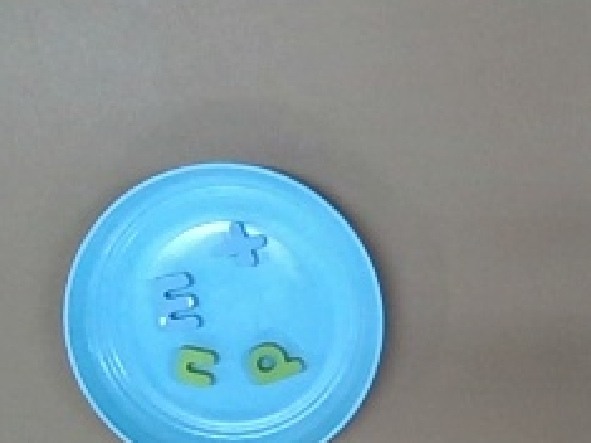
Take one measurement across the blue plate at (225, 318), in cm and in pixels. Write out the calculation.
Real size ≈ 19.7 cm
Edges: (64, 320), (381, 320)
Size in pixels = 381 - 64 = 317 px
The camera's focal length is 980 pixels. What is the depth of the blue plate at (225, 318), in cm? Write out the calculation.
Distance from the camera = focal length · real size / size in pixels = 980 · 19.7 / 317 = 60.9 cm
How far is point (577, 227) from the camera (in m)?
0.622
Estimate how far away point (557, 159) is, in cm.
61.7
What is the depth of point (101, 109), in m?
0.615
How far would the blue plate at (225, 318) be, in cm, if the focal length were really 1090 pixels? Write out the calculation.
Distance from the camera = focal length · real size / size in pixels = 1090 · 19.7 / 317 = 67.7 cm
